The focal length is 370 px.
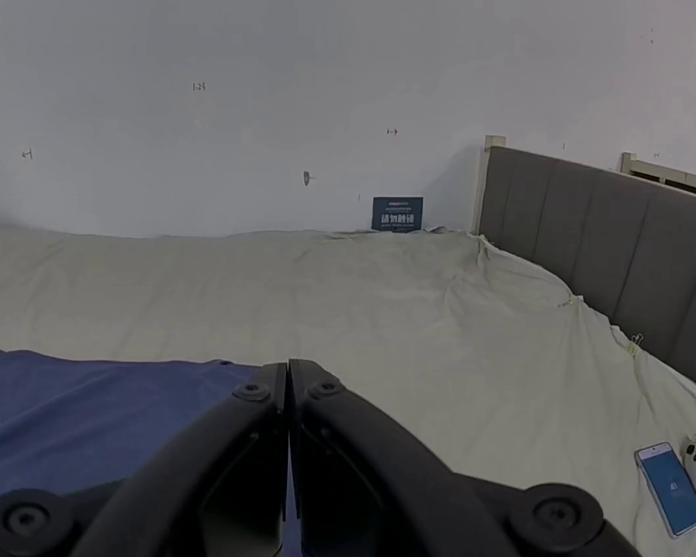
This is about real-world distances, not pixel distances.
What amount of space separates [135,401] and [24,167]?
108.3cm

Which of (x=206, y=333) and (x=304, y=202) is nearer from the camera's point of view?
(x=206, y=333)

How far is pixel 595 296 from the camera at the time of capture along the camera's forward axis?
0.698 metres

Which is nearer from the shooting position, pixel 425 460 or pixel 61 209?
pixel 425 460

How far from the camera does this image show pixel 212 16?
33.81 inches

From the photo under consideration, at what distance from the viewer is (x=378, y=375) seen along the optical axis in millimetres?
568

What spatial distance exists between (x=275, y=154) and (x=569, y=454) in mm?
1048

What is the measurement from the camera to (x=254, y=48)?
36.68 inches

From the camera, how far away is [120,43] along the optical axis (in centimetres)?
82.6

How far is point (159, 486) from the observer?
0.055 m

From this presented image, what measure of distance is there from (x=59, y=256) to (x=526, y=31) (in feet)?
5.604

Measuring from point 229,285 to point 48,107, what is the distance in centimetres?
89.8

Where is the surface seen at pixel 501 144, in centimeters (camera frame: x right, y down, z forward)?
(51.9, -41.6, 111.8)

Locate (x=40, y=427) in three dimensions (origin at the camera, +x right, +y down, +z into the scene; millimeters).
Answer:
(-379, 219, 352)

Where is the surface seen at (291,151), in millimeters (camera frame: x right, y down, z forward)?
(-171, -388, 1091)

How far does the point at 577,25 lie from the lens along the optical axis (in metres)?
1.082

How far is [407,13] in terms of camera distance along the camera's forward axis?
0.969 m

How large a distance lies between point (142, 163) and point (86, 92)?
309 millimetres

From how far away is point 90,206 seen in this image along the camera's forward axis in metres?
1.024

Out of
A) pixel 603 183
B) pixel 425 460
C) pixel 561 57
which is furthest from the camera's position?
pixel 561 57

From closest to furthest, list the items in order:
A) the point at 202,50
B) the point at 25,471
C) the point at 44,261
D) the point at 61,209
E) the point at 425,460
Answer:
the point at 425,460 < the point at 25,471 < the point at 44,261 < the point at 202,50 < the point at 61,209

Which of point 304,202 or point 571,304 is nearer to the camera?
point 571,304

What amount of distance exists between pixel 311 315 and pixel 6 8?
1435mm
